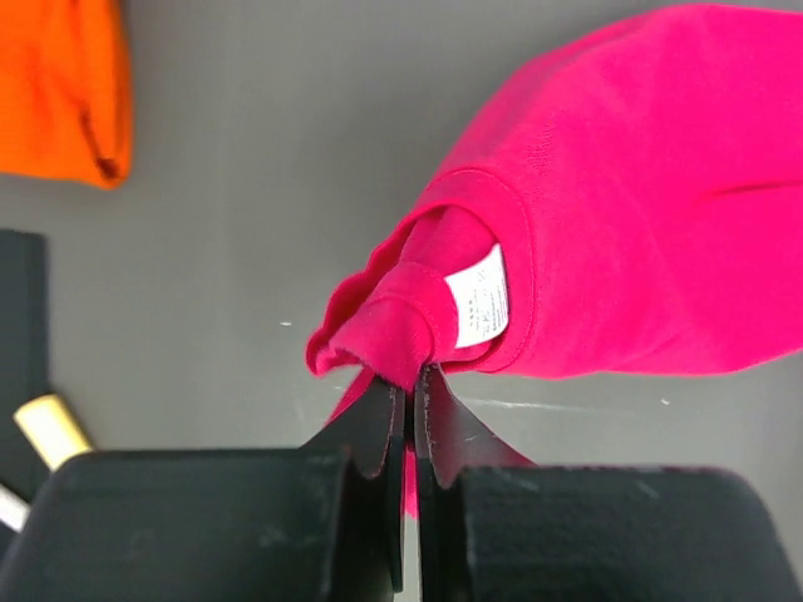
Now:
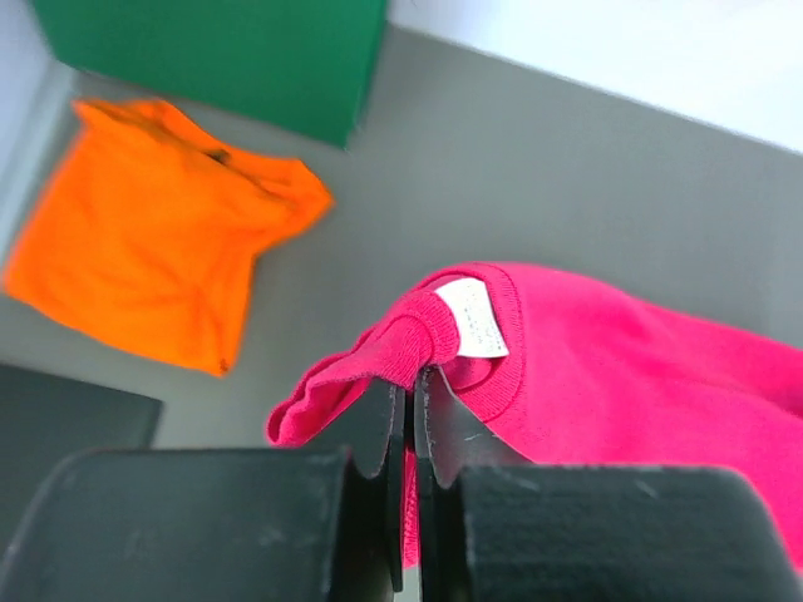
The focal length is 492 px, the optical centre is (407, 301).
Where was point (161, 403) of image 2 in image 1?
[42, 239]
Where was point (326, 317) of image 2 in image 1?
[260, 79]
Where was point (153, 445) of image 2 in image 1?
[49, 298]
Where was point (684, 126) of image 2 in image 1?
out of view
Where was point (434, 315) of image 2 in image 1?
moved
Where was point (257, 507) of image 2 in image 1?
on the gripper
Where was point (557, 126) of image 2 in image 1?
out of view
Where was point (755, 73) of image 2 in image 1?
out of view
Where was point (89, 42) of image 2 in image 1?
out of view
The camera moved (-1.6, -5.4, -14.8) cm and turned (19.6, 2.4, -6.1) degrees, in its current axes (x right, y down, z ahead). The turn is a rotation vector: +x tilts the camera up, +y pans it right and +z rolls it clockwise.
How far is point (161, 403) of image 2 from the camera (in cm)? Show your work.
Same point in image 1: (42, 239)
Lens distortion: small
Corrected for the turn = (42, 239) rotated by (-19.6, -2.4, 6.1) degrees = (8, 368)
Parallax in x = 8 - 161 = -153 px
Pixels from centre = 8 - 407 = -399 px
Depth = (focal length * move right - pixels from centre * move ahead) / parallax = (492 * (-1.6) - (-399) * (-14.8)) / (-153) = (-787.2 - 5905.2) / (-153) = -6692.4 / (-153) = 43.7 cm
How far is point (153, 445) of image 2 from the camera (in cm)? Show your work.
Same point in image 1: (49, 298)
Lens distortion: small
Corrected for the turn = (49, 298) rotated by (-19.6, -2.4, 6.1) degrees = (-8, 432)
Parallax in x = -8 - 153 = -161 px
Pixels from centre = -8 - 407 = -415 px
Depth = (focal length * move right - pixels from centre * move ahead) / parallax = (492 * (-1.6) - (-415) * (-14.8)) / (-161) = (-787.2 - 6142) / (-161) = -6929.2 / (-161) = 43.0 cm
